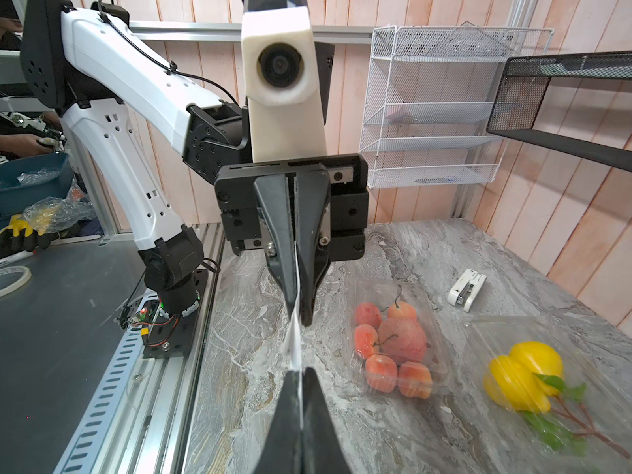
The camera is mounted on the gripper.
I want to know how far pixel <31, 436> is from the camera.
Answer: 0.312 meters
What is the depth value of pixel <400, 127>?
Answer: 0.630 meters
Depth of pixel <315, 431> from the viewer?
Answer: 0.067 meters
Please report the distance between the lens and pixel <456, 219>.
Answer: 0.824 meters
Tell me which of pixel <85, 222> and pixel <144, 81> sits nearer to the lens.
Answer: Pixel <144, 81>
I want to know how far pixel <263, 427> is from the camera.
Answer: 0.336 meters
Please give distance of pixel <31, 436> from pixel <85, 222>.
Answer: 0.542 meters
